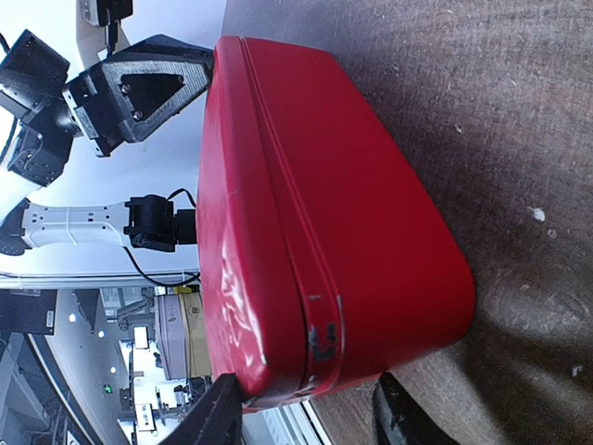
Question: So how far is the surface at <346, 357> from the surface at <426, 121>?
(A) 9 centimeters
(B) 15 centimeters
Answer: (A)

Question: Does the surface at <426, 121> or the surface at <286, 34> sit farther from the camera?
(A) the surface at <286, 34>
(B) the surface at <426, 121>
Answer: (A)

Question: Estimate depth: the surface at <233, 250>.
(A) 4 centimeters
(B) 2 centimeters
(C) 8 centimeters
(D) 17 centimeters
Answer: (C)

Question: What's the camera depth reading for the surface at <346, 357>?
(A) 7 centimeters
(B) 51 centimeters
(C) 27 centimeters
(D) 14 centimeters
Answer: (A)

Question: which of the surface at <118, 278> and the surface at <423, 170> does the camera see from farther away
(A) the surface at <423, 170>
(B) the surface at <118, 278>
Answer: (B)

